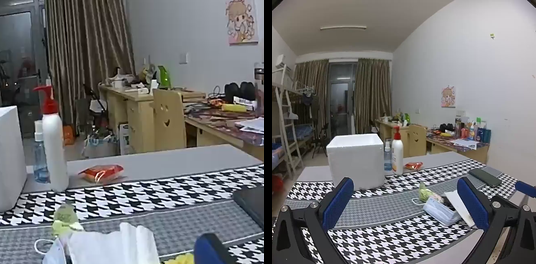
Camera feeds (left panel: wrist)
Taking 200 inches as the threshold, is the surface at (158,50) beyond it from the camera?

no

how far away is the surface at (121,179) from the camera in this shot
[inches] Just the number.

21.8

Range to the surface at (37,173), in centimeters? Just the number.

55.0

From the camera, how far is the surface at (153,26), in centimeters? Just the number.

301.9

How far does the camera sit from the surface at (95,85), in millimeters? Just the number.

3950

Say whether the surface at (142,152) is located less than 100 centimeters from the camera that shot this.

no

